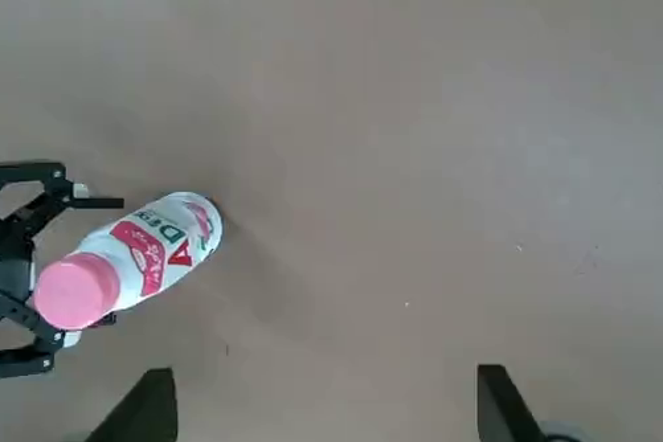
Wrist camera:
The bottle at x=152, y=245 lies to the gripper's left.
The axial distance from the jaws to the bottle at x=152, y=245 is 0.173 meters.
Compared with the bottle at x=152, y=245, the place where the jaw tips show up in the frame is lower.
